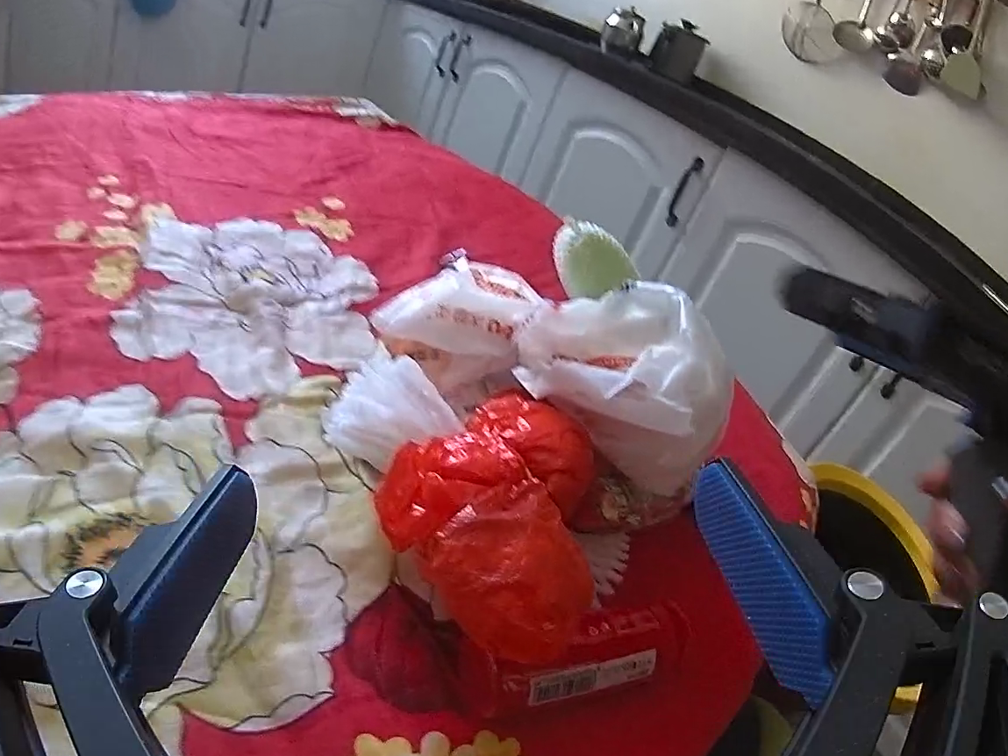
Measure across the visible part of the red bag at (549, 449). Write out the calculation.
Physical span ~ 4.8 cm
Edges: (493, 398), (589, 487)
Span in pixels = sqrt((589 - 493)**2 + (487 - 398)**2) = 131 px
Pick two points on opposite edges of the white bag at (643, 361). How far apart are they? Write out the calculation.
Physical span ~ 5.9 cm
Edges: (586, 428), (692, 305)
Span in pixels = sqrt((692 - 586)**2 + (428 - 305)**2) = 162 px
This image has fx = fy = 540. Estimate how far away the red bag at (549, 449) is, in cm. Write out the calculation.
Depth = focal length * physical span / span in pixels = 540 * 4.8 / 131 = 19.8 cm
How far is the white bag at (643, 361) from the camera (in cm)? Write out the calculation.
Depth = focal length * physical span / span in pixels = 540 * 5.9 / 162 = 19.7 cm
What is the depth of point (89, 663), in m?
0.046
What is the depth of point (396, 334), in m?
0.247
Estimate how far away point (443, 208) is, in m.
0.474
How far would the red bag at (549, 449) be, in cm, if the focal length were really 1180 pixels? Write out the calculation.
Depth = focal length * physical span / span in pixels = 1180 * 4.8 / 131 = 43.2 cm
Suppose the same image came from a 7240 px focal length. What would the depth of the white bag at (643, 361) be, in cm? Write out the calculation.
Depth = focal length * physical span / span in pixels = 7240 * 5.9 / 162 = 263.7 cm
